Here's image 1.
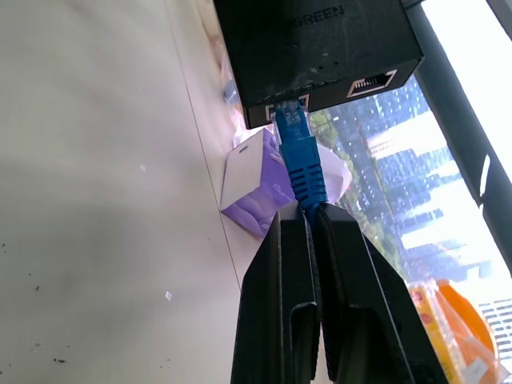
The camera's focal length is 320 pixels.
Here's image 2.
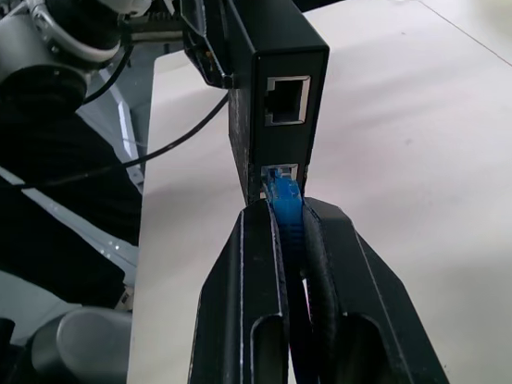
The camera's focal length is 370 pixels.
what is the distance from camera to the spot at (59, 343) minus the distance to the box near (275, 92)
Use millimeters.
267 mm behind.
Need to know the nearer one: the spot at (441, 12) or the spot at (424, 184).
I'd say the spot at (424, 184).
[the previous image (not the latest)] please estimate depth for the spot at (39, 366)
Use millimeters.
I'd estimate 114 mm.
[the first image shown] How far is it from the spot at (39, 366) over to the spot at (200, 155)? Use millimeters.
About 255 mm apart.
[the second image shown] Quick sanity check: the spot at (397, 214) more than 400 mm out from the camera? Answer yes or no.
No
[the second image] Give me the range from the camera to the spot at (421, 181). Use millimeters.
It's about 278 mm away.
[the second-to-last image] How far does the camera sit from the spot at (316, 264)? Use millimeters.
The spot at (316, 264) sits about 70 mm away.
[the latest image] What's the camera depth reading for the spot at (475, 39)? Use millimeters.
Approximately 392 mm.
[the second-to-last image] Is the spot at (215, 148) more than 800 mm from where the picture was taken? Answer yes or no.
No
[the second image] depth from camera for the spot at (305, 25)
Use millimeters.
Roughly 97 mm from the viewpoint.
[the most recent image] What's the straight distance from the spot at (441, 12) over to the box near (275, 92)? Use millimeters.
roughly 460 mm
